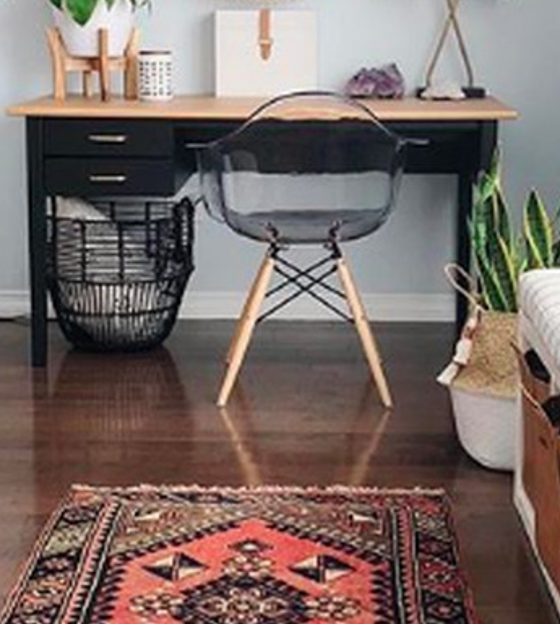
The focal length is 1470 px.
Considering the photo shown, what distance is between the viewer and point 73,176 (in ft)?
14.0

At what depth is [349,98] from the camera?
438 cm

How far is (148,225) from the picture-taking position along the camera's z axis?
4441mm

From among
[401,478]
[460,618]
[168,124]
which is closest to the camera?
[460,618]

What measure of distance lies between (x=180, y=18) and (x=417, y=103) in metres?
0.85

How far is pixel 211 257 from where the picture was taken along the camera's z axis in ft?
16.1

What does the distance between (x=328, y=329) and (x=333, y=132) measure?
102cm

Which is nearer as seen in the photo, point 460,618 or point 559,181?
point 460,618

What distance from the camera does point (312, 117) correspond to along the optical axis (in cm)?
399

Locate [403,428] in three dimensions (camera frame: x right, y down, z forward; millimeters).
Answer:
(313, 294, 3761)

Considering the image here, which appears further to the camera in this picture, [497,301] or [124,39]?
[124,39]

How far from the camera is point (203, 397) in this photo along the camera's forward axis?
13.2ft

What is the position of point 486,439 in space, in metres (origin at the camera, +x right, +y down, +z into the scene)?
(0.48, 0.29, 3.43)

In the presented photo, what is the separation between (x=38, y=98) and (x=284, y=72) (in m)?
0.80

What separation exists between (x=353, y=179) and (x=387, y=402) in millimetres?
642

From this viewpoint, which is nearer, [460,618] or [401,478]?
[460,618]

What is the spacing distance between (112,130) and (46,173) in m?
0.23

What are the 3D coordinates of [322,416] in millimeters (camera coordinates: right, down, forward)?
(110, 272, 3847)

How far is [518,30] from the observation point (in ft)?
15.5

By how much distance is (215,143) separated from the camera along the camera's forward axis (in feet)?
12.8

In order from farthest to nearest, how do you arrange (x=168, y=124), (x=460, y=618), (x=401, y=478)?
(x=168, y=124), (x=401, y=478), (x=460, y=618)

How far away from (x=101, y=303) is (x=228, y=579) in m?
1.77

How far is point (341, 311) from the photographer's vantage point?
480 cm
